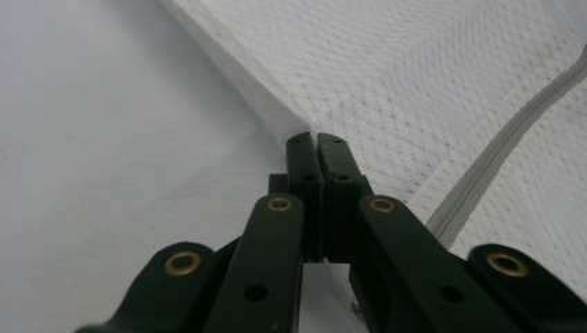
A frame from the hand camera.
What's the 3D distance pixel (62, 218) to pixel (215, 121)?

approximately 0.074 meters

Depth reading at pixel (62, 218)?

approximately 0.118 meters

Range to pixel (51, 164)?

approximately 0.123 meters

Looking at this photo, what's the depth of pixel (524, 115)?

approximately 0.177 meters

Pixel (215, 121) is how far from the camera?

approximately 0.147 meters

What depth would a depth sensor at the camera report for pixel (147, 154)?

approximately 0.135 meters

